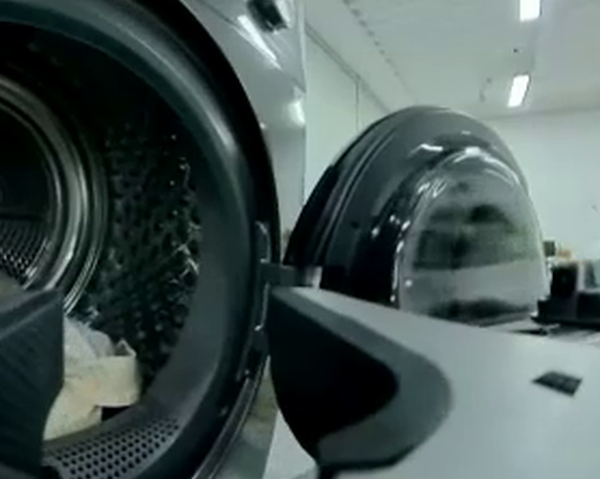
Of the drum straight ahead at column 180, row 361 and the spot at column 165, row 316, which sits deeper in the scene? the spot at column 165, row 316
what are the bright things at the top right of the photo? they're lights on the ceiling.
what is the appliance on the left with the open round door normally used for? it's normally used for washing or drying laundry.
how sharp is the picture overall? a bit soft and blurry
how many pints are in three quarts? there are six pints in three quarts.
